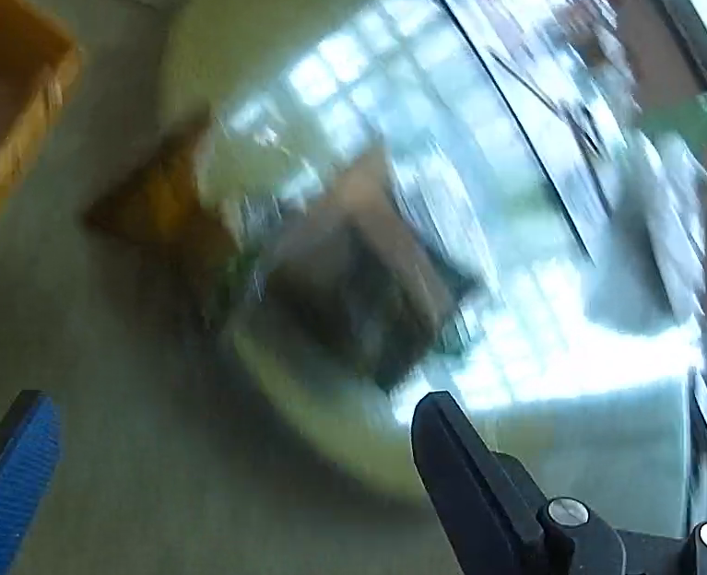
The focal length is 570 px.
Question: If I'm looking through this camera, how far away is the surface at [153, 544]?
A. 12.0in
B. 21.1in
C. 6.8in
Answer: C

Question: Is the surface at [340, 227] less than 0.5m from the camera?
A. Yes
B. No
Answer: A

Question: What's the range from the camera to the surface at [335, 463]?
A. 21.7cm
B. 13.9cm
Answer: A

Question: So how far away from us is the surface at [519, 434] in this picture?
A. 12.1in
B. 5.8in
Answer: A

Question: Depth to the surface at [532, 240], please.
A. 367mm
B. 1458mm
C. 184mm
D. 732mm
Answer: A

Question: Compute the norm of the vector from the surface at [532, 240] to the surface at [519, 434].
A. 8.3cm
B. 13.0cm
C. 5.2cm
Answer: B

